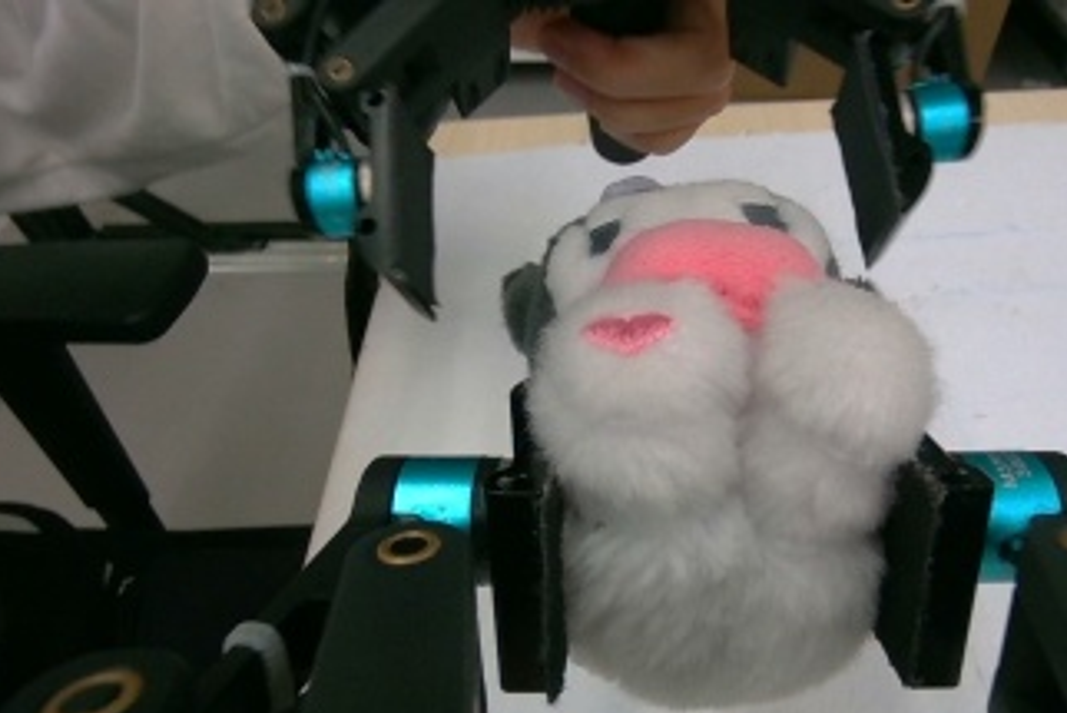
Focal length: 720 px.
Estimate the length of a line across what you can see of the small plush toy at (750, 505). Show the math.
Physical size ≈ 6.7 cm
Edge pixels: (688, 188), (788, 693)
Size in pixels = √((788 − 688)² + (693 − 188)²) = 515 px
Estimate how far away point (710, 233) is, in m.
0.089
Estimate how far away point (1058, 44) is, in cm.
193.5
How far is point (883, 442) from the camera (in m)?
0.073
